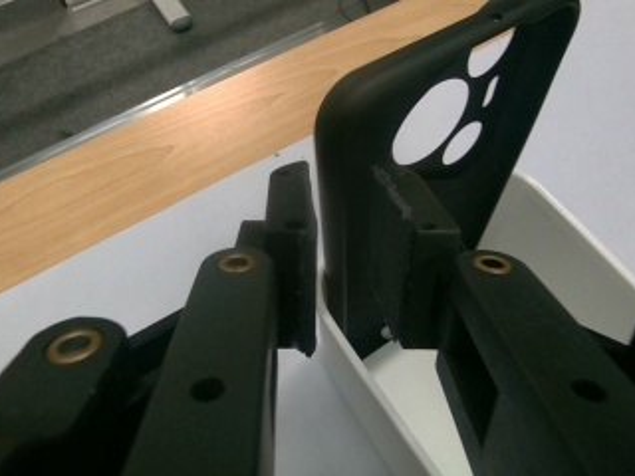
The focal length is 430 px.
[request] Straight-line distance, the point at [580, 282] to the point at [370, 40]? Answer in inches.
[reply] About 11.0 inches.
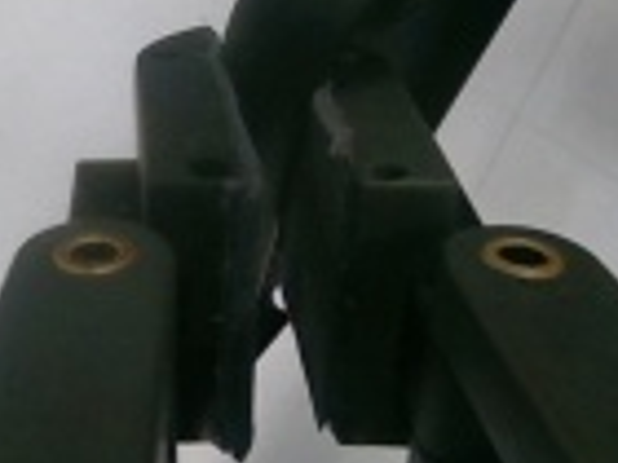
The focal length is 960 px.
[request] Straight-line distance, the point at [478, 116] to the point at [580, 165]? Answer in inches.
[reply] About 1.9 inches.
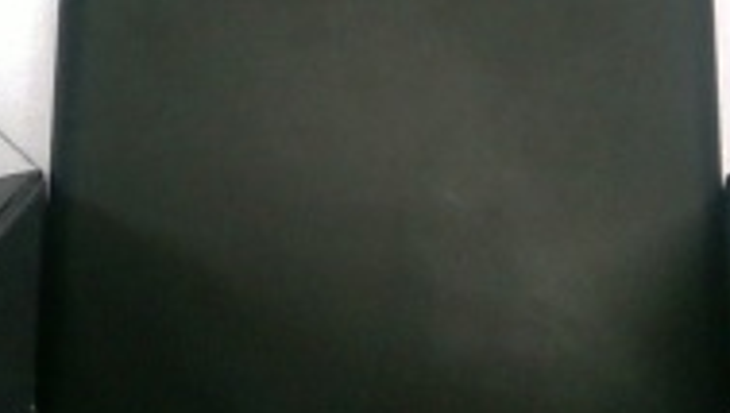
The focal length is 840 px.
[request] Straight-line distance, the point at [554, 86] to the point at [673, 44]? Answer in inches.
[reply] About 0.5 inches.
